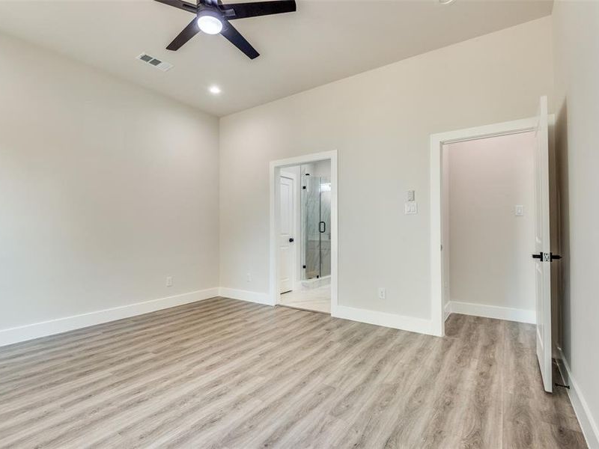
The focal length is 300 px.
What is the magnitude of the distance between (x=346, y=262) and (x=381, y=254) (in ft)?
1.51

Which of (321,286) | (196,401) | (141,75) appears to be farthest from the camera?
(321,286)

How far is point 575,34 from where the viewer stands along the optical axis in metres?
1.90

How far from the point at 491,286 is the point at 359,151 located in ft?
7.92

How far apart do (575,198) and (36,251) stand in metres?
4.61

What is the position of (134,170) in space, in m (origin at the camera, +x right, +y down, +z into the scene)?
(-2.17, -0.70, 3.89)

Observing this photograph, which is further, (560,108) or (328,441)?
(560,108)

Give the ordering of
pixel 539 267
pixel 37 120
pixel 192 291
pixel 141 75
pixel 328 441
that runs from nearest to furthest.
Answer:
pixel 328 441
pixel 539 267
pixel 37 120
pixel 141 75
pixel 192 291

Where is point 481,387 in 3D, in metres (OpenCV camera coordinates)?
(1.29, 1.16, 2.18)

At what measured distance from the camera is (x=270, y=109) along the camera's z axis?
4520 mm

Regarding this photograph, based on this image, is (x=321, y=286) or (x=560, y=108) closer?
(x=560, y=108)

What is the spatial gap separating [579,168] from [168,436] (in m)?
2.83

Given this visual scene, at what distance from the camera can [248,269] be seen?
4.74 metres

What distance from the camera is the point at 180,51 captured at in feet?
10.3

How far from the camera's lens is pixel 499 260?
3886 millimetres

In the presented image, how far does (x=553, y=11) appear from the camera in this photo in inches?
101

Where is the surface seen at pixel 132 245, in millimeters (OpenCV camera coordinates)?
(-2175, 268, 3869)

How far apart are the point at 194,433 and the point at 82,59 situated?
3896 mm

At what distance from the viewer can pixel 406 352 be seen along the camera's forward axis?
2771 mm

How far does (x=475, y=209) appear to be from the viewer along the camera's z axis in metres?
4.06

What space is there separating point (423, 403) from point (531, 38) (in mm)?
3214

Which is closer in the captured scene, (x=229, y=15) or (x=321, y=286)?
(x=229, y=15)

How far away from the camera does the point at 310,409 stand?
1891 mm
